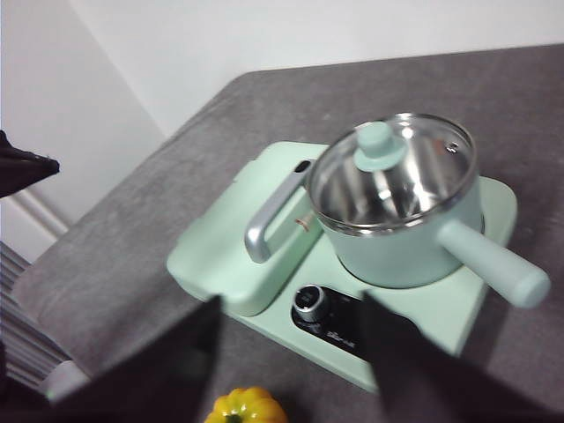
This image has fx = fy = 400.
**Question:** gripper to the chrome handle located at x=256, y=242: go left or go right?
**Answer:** Left.

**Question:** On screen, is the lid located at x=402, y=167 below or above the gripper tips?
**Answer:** Above.

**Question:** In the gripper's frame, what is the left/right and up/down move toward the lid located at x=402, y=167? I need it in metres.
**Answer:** Right 0.102 metres, down 0.023 metres.

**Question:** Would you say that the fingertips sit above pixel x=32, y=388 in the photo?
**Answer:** Yes.

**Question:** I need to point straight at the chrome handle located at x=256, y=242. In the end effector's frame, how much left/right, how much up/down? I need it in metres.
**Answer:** Left 0.036 metres, down 0.113 metres.

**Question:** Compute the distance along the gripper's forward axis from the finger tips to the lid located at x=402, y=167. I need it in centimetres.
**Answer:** 24.7 centimetres.

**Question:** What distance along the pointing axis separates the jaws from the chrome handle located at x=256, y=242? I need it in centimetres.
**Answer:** 27.7 centimetres.

